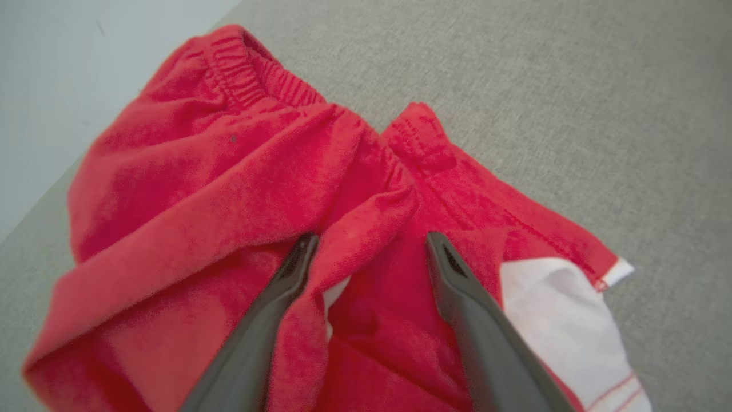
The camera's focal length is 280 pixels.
Estimate depth: the garment at (201, 171).
A: 4 in
B: 2 in
A: 4 in
Estimate depth: pixel (358, 36).
A: 8 in
B: 1 in
C: 2 in
D: 4 in
A: 8 in
Estimate depth: pixel (221, 110).
A: 7 in
B: 5 in
C: 11 in
B: 5 in
Estimate depth: pixel (497, 35).
A: 10 in
B: 7 in
C: 3 in
D: 5 in
B: 7 in
